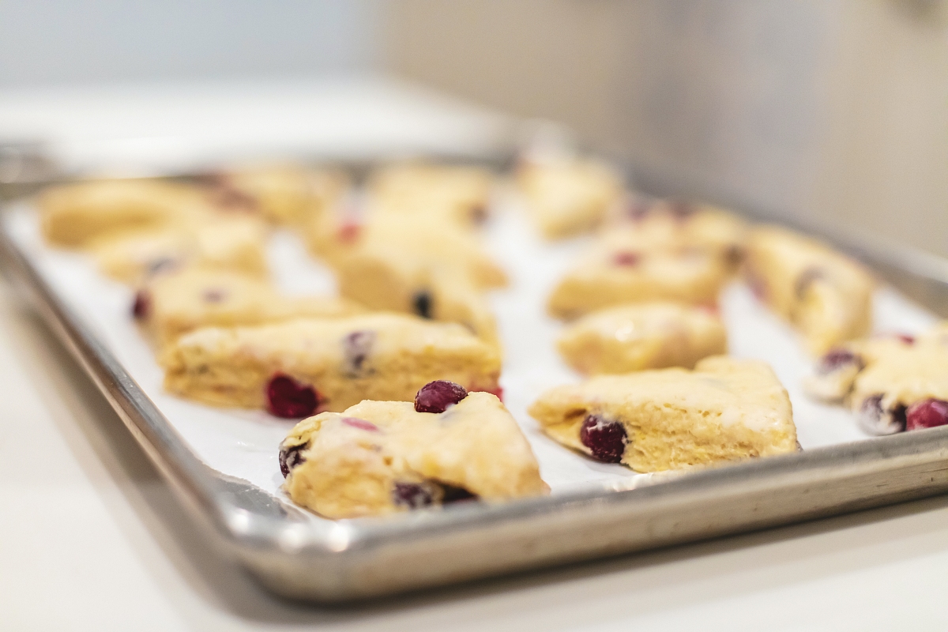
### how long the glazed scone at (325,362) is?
Probably 93 mm.

